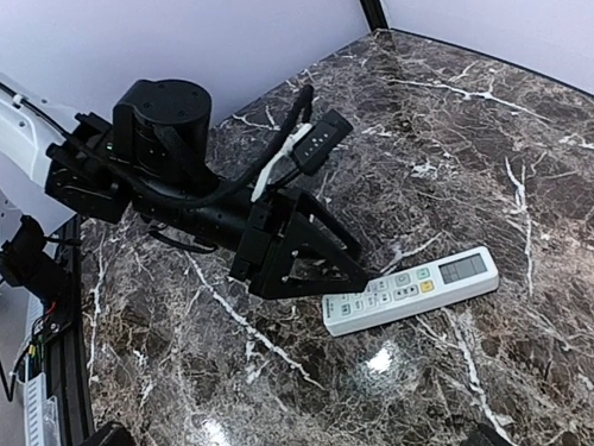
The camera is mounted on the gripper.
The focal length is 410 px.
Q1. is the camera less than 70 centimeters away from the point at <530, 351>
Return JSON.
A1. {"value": true}

